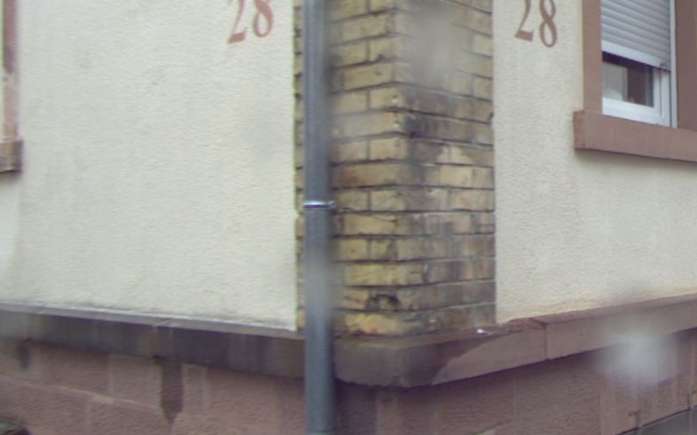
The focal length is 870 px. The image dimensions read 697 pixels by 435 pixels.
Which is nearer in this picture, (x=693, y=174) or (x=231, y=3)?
(x=231, y=3)

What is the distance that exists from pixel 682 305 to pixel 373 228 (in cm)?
189

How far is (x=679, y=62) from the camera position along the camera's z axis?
455 cm

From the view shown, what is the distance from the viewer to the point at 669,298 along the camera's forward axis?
3978mm

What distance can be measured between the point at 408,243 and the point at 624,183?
59.2 inches

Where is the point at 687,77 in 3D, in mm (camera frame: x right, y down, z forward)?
(1862, -747, 4551)

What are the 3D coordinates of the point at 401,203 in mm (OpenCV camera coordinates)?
(178, -45, 2872)

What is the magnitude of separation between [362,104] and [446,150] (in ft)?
1.08

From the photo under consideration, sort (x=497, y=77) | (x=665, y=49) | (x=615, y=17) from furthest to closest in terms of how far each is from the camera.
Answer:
(x=665, y=49) → (x=615, y=17) → (x=497, y=77)

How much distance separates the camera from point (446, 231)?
118 inches

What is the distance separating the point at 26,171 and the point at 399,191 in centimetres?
277

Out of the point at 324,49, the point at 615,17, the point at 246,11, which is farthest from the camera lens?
the point at 615,17

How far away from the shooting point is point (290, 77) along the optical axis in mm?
3243

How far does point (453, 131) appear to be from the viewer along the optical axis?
3.02m

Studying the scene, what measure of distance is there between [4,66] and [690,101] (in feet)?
12.2

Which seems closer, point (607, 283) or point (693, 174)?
point (607, 283)

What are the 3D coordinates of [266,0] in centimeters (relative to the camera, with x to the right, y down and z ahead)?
(-30, -81, 347)

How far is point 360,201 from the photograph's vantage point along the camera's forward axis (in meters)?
2.97

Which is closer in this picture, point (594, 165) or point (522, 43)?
point (522, 43)

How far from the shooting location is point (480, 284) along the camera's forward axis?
3108 mm

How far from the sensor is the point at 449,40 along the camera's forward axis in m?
3.03

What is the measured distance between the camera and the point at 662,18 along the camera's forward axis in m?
4.49

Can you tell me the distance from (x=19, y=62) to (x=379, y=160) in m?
2.79
